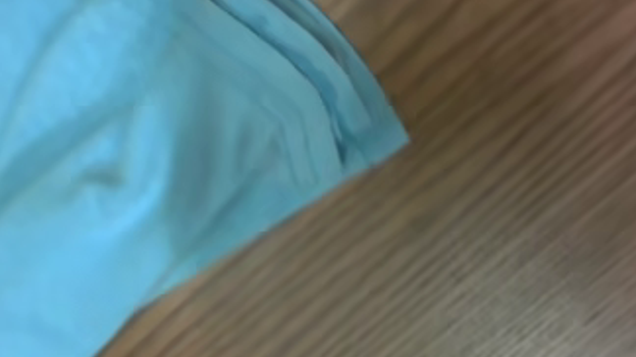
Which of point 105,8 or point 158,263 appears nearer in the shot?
point 105,8

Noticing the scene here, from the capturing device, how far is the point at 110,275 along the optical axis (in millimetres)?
253

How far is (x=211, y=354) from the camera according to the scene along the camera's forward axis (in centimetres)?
26.2

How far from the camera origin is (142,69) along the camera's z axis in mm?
235

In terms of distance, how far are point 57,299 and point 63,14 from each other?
4.63 inches

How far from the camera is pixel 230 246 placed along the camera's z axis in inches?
9.91

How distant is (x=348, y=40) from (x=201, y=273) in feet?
0.349

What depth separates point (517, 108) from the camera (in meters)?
0.244

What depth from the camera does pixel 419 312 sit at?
0.260 metres

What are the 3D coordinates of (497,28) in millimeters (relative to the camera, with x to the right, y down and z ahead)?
(60, -52, 238)

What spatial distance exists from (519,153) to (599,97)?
0.104ft

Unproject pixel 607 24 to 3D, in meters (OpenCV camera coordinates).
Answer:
(0.095, -0.052, 0.239)

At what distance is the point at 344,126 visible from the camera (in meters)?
0.243

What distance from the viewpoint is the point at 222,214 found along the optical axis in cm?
24.9

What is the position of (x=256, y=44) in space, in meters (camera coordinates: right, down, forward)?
(-0.023, -0.049, 0.235)

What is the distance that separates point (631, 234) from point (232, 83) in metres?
0.155

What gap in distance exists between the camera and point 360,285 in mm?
257

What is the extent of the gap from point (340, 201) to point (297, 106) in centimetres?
4.0

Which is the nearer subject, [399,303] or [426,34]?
[426,34]

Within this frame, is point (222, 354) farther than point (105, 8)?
Yes

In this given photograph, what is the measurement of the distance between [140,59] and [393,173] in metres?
0.104
